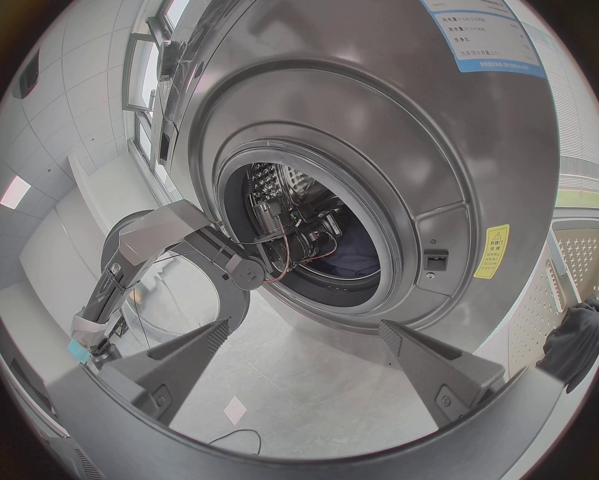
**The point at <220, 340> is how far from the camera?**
3.2 inches

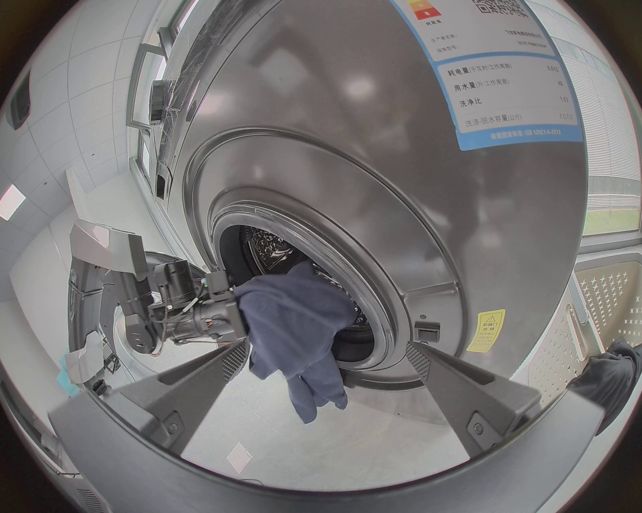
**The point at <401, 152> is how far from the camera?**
2.6 inches

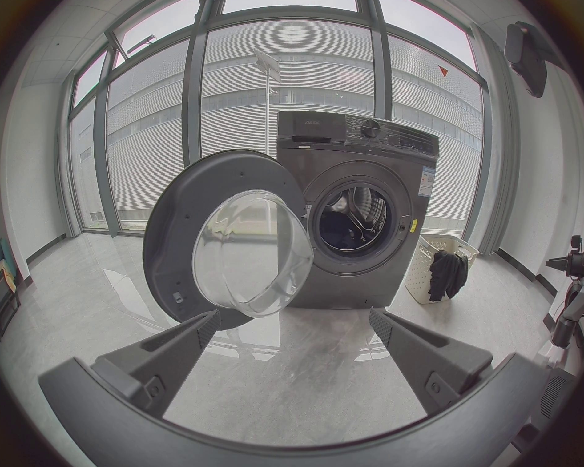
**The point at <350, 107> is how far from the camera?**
38.4 inches

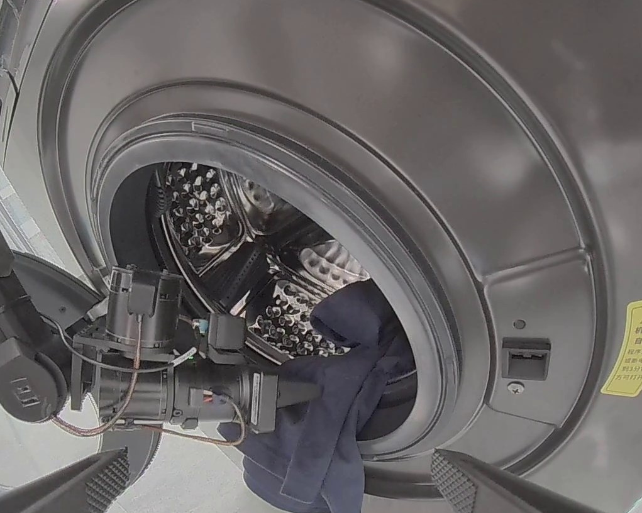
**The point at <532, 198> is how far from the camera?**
3.9 inches

